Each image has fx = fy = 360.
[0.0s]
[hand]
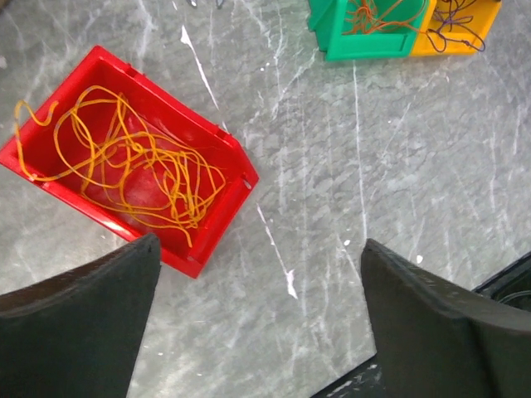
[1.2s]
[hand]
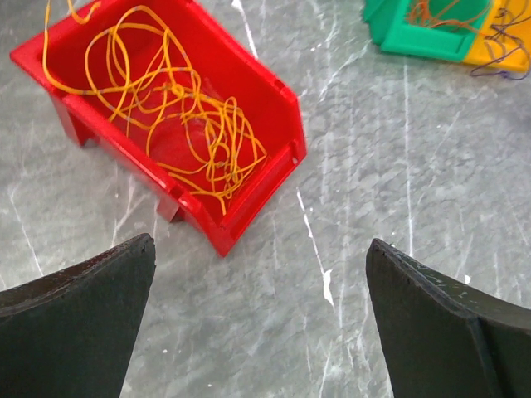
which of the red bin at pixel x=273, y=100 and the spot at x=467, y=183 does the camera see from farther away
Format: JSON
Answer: {"estimate": "spot at x=467, y=183"}
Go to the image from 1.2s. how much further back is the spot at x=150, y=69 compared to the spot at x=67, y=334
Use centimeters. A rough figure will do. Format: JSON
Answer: {"estimate_cm": 22}
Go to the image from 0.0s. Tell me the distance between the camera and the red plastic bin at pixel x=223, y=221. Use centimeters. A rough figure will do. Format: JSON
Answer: {"estimate_cm": 35}
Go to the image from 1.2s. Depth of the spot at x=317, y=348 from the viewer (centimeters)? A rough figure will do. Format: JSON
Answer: {"estimate_cm": 31}
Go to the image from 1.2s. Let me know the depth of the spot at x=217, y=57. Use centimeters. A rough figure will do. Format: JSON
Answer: {"estimate_cm": 28}
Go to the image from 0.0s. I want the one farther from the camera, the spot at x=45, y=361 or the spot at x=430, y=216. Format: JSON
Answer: {"estimate": "spot at x=430, y=216"}
